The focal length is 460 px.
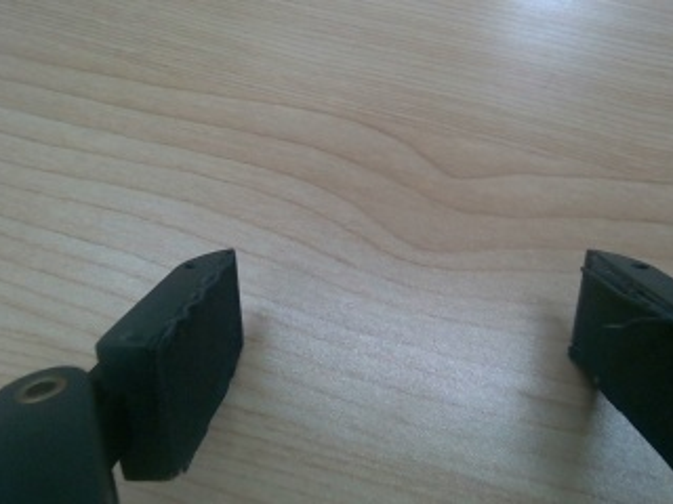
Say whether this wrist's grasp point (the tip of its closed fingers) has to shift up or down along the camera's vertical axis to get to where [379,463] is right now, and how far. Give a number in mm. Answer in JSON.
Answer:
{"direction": "down", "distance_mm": 37}

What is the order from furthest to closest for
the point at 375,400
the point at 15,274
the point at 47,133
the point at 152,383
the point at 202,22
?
the point at 202,22
the point at 47,133
the point at 15,274
the point at 375,400
the point at 152,383

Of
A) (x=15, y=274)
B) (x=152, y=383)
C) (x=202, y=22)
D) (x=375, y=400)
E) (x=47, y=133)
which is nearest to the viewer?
(x=152, y=383)

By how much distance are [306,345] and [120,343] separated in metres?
0.05

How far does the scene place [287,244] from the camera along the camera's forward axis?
119 mm

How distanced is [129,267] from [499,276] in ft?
0.30

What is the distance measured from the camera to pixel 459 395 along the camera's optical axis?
0.10 meters

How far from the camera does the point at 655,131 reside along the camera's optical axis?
130 millimetres

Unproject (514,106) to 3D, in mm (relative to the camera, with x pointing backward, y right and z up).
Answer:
(-137, 55, 45)

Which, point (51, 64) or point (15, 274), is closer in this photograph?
point (15, 274)

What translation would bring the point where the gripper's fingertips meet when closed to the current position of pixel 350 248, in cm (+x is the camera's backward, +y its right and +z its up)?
(-0.6, -1.3, 0.7)

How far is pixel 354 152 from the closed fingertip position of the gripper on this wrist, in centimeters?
4.2

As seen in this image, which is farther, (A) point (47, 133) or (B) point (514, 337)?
(A) point (47, 133)

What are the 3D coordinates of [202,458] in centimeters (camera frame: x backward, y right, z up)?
(-9.6, -2.7, -4.3)

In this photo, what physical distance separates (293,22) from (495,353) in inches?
5.13

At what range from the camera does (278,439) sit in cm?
9.7

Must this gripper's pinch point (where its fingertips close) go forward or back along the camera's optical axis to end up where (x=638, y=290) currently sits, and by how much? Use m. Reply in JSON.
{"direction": "back", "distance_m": 0.041}

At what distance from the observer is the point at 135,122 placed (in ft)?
0.46

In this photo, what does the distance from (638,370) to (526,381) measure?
3.1cm

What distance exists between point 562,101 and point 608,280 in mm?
83

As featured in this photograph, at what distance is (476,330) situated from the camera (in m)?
0.10

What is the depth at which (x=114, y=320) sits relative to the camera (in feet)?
0.37

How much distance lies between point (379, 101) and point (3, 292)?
0.369 feet

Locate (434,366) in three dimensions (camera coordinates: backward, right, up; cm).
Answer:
(-10.2, 2.2, -2.6)

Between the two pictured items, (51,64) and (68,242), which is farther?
(51,64)

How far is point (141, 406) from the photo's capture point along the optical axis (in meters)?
0.06

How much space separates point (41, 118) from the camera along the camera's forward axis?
0.14m
